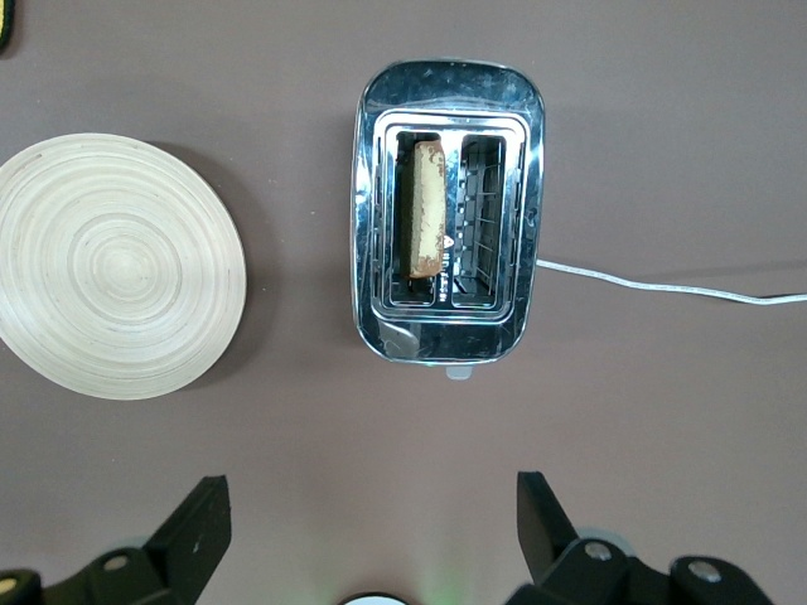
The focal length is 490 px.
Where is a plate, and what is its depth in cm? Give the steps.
Pixel: (124, 270)
Edge pixels: (122, 138), (122, 398)
Size in pixels = 398 − 138 = 260 px
Physical size ≈ 29.6 cm
Distance from the camera = focal length × physical size / size in pixels = 490 × 29.6 / 260 = 55.8 cm
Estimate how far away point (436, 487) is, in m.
0.642
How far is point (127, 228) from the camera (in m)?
0.554
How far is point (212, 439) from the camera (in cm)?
62.4
